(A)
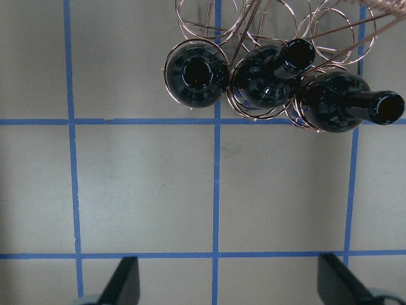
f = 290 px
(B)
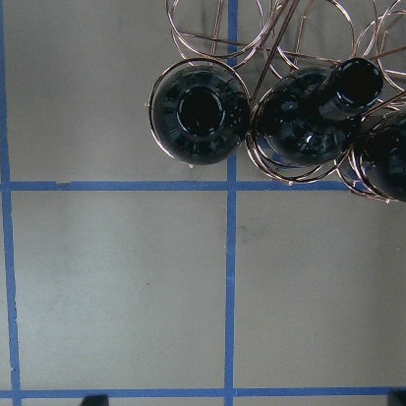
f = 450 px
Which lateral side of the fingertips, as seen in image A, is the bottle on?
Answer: right
